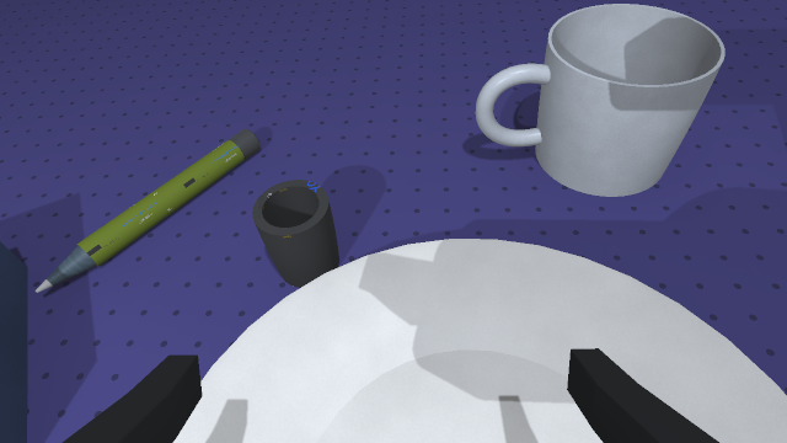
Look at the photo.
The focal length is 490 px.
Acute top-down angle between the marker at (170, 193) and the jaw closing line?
about 51°

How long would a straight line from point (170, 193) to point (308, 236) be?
about 11.3 cm

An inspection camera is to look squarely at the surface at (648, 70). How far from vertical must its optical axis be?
about 87°

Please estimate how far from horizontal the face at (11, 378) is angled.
about 90°

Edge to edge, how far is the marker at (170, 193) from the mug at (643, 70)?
about 14.1 cm

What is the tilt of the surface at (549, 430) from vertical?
about 90°

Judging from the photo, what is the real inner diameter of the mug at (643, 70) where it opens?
about 7.9 cm

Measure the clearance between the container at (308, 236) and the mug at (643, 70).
about 9.8 cm

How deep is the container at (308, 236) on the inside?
about 3.8 cm

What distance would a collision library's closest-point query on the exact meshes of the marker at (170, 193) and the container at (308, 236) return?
about 7.3 cm

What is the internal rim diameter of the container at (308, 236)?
about 2.7 cm

